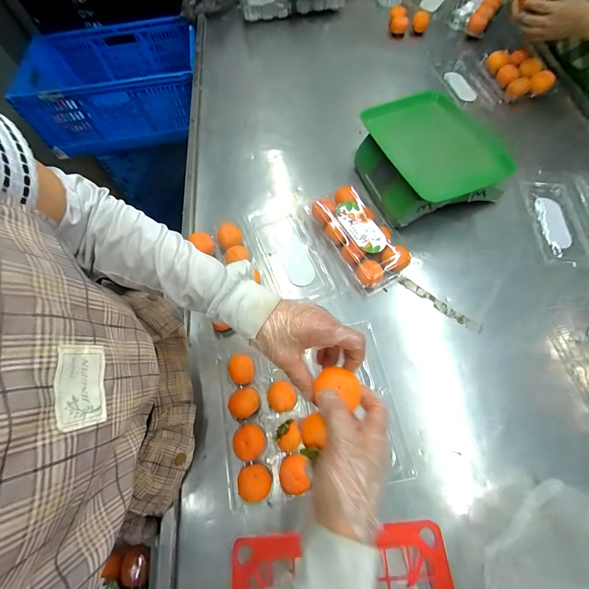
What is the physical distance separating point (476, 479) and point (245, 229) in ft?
2.088

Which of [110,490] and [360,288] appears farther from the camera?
[360,288]

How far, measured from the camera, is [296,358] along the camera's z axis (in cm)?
30.5

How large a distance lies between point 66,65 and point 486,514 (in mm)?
1789

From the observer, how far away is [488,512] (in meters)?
0.455

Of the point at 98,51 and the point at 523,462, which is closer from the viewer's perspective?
the point at 523,462

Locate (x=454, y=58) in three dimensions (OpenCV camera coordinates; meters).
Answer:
(0.520, -0.766, 0.928)

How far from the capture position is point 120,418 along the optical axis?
0.713ft

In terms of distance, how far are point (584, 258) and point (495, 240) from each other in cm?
19.3

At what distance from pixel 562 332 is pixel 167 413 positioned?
0.710 meters

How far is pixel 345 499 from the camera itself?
0.225 metres

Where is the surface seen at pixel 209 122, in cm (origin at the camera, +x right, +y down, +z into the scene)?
(-24.7, -50.2, 83.2)

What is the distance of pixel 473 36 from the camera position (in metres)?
0.962

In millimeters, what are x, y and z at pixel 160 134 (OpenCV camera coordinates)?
(-513, -615, 1097)

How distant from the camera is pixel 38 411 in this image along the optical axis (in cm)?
16.0

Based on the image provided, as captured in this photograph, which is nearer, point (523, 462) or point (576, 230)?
point (523, 462)

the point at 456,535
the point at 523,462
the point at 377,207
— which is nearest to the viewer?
the point at 456,535

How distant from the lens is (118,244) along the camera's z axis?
0.995 ft

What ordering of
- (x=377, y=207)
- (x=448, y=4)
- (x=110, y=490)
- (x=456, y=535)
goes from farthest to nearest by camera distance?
1. (x=448, y=4)
2. (x=377, y=207)
3. (x=456, y=535)
4. (x=110, y=490)

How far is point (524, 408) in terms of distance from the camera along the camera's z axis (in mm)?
515

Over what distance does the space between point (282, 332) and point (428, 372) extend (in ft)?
1.225

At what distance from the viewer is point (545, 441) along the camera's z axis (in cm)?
49.5

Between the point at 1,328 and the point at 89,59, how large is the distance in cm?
150.3
